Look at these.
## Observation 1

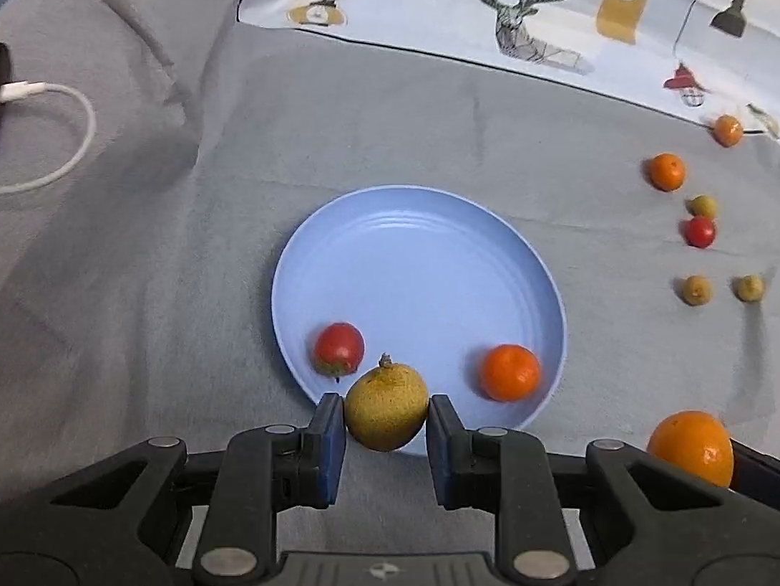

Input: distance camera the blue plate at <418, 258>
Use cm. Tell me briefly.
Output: About 38.4 cm.
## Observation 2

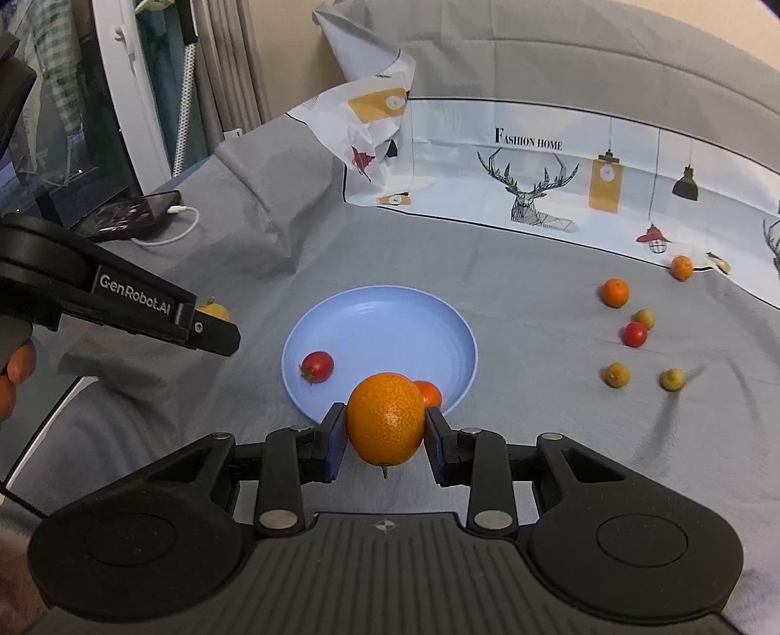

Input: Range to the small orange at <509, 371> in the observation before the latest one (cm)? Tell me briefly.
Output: About 32.5 cm from the camera.
